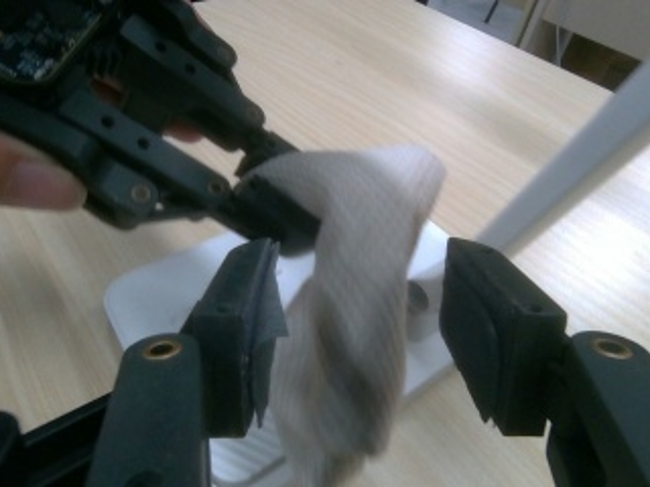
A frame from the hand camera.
the hanging cloth at (358, 234) distance from viewpoint (centimetres)	12.0
lens-to-pixel (204, 177) distance (centimetres)	13.1
camera range to pixel (45, 238) (centimetres)	23.5
d(the hanging cloth at (358, 234), pixel (204, 177)) (centimetres)	4.9
sensor-to-pixel (456, 76) distance (centimetres)	42.0
Euclidean distance pixel (271, 228) to pixel (634, 317) (centimetres)	21.6
3D distance between pixel (456, 76) and pixel (45, 238) (centimetres)	36.6
sensor-to-pixel (539, 161) distance (centimetres)	33.7
